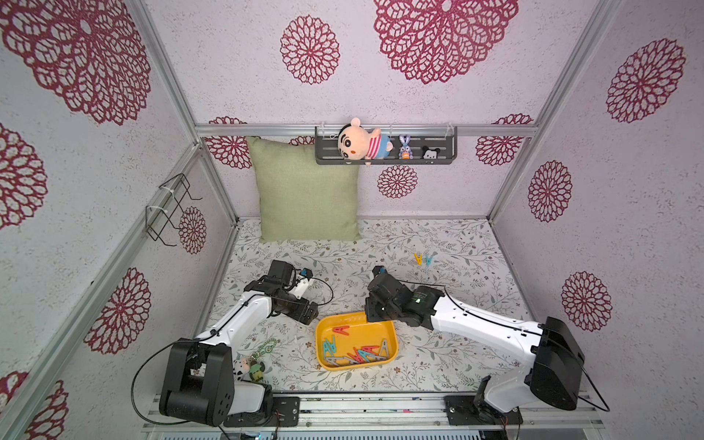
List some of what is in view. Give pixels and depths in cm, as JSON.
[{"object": "grey clothespin", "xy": [331, 360], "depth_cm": 83.6}, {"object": "teal clothespin", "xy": [363, 355], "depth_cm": 84.5}, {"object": "green cushion pillow", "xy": [326, 194], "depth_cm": 100.1}, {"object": "grey clothespin", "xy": [384, 341], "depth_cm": 87.1}, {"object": "plush keychain with green ring", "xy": [256, 367], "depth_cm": 82.0}]
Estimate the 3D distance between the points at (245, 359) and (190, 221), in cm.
51.5
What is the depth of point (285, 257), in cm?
111.2
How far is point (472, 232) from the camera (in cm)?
119.7
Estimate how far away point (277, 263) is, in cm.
72.2
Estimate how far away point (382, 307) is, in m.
0.68
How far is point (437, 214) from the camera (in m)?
1.28
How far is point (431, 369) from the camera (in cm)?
83.4
